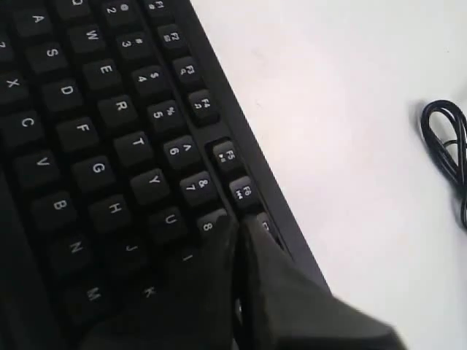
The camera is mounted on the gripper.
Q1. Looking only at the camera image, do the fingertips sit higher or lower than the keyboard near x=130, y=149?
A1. Lower.

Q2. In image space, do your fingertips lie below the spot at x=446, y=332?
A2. No.

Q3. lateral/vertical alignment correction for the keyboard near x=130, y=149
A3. Left: 1.8 inches, up: 0.9 inches.

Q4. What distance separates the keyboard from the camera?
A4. 6.3 inches.

